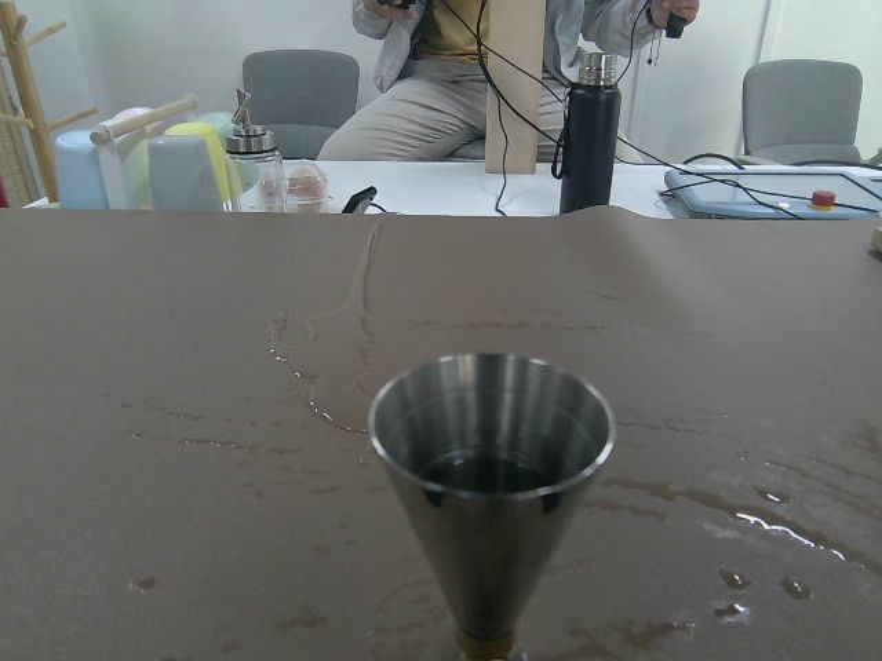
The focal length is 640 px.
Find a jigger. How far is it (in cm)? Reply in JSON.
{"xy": [491, 441], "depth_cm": 14.7}
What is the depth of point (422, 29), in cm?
151.7
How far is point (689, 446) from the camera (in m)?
0.303
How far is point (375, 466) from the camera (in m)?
0.291
